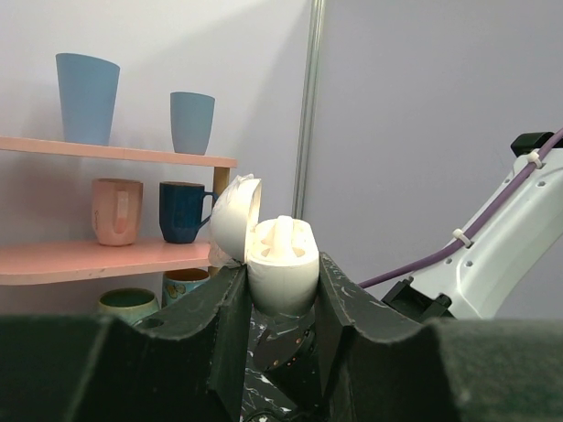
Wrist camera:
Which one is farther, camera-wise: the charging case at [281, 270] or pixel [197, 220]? Pixel [197, 220].
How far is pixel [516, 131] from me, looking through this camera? Around 27.3 inches.
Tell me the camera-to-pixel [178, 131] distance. Around 24.8 inches.
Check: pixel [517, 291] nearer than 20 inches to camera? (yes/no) No.
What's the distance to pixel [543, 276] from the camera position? Around 27.8 inches.
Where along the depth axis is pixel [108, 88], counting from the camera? Around 21.8 inches.
